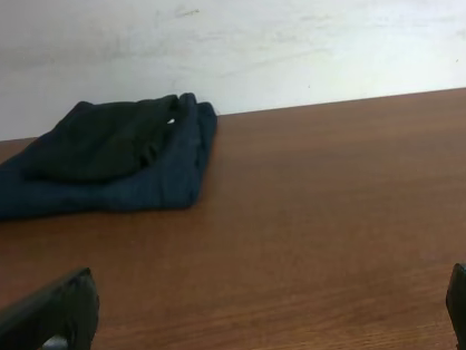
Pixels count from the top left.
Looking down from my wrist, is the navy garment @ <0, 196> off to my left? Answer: Yes
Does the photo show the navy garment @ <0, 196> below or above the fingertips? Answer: Above
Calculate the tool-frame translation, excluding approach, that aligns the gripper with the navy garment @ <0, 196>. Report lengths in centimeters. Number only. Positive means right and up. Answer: (-30.1, -14.0)
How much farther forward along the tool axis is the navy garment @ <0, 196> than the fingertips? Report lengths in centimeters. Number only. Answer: 26.1
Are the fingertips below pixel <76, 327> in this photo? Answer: No
